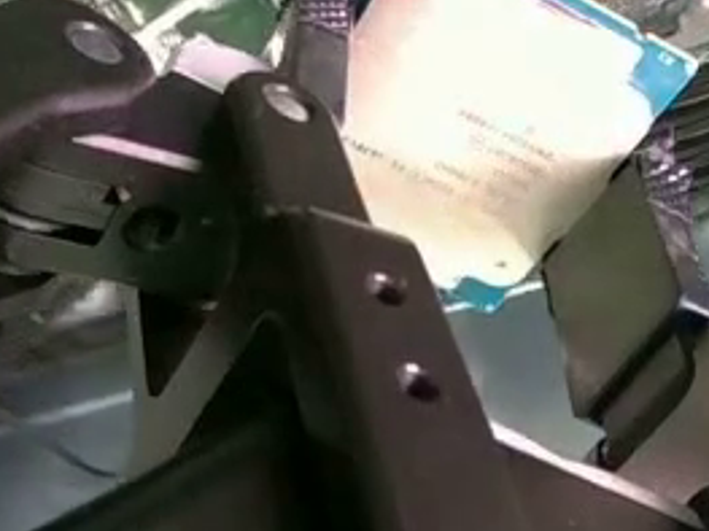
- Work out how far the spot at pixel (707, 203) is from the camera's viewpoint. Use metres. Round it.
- 0.29 m
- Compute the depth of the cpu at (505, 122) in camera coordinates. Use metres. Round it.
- 0.14 m
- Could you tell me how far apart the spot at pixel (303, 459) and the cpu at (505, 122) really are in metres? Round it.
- 0.08 m
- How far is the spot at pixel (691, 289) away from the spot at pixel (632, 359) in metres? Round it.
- 0.01 m
